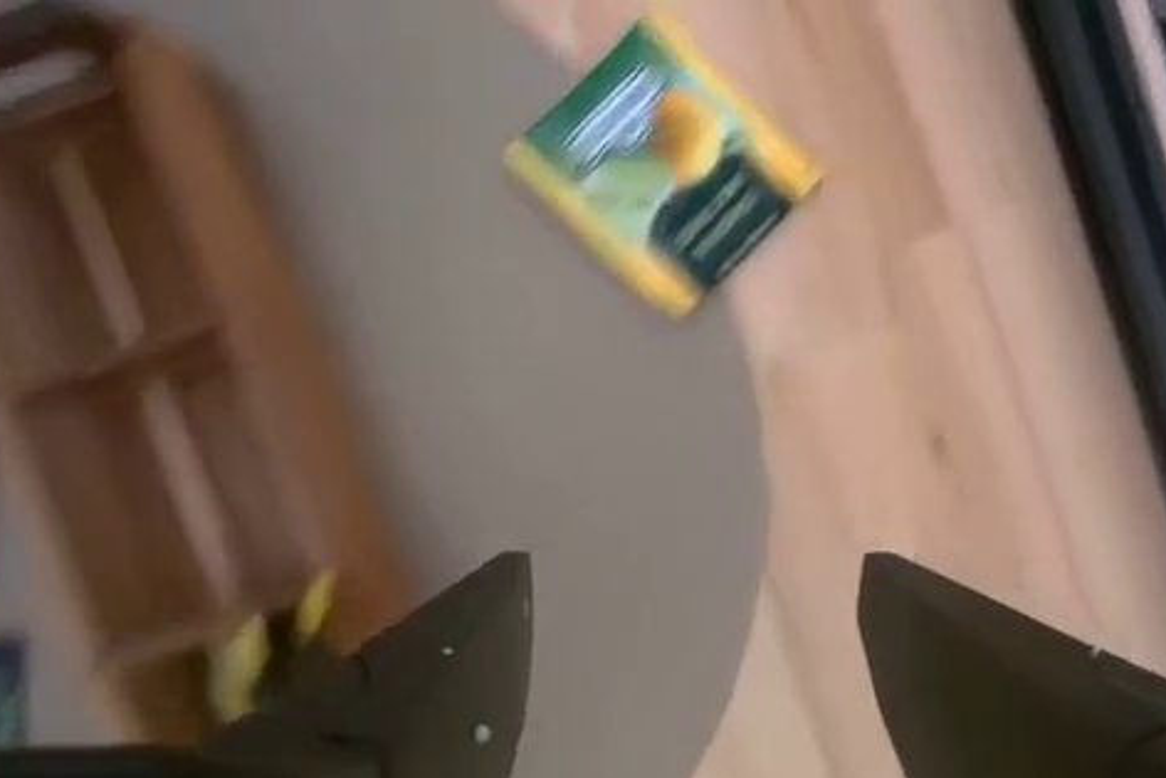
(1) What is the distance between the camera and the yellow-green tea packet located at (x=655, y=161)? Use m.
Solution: 0.246 m
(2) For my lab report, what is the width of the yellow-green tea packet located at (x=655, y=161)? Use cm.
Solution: 7.4 cm
